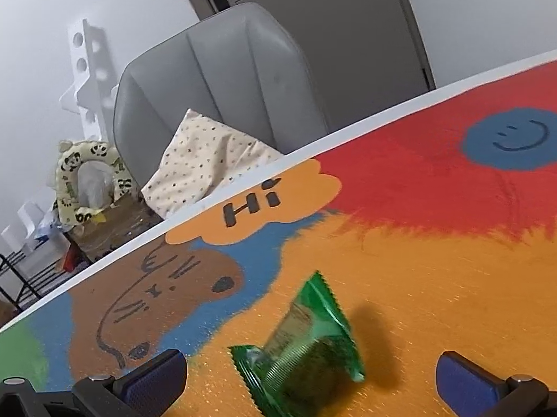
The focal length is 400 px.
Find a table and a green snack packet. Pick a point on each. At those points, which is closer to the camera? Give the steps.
Table: at (537, 280), depth ~ 16.6 cm
Green snack packet: at (302, 359), depth ~ 13.6 cm
Comparison: 13.6 < 16.6
Closer: green snack packet
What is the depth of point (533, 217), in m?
0.20
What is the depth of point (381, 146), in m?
0.32
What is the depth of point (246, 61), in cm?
78.4
